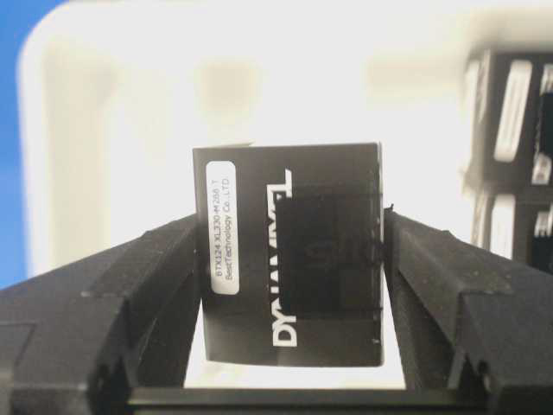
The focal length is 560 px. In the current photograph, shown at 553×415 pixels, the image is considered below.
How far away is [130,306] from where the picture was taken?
0.314 feet

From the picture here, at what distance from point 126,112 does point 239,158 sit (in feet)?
0.576

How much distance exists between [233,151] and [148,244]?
30 mm

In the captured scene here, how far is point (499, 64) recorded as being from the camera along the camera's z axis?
23.1cm

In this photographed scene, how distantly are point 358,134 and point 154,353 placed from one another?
0.189 m

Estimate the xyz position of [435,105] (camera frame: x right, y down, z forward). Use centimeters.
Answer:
(7.9, -5.3, 27.3)

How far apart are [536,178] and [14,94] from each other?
10.18 inches

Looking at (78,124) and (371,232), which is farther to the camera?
(78,124)

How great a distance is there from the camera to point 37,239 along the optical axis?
0.289m

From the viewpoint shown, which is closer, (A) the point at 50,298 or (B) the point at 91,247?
(A) the point at 50,298

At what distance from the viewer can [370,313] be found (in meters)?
0.135

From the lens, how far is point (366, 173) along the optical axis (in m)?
0.130

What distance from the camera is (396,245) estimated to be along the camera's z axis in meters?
0.134

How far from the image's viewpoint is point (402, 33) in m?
0.254

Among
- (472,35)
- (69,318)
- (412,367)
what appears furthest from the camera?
(472,35)

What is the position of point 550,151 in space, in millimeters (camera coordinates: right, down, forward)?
(115, -26, 232)

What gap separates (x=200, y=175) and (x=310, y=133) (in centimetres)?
15.4

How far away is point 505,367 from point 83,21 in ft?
0.818

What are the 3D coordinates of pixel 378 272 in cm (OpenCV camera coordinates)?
(2.5, 1.3, 13.2)

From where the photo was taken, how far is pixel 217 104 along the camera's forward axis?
0.288 meters

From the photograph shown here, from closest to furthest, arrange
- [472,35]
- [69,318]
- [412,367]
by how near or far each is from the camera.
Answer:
1. [69,318]
2. [412,367]
3. [472,35]

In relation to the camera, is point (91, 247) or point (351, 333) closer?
point (351, 333)

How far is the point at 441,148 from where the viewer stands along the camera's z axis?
0.908 ft
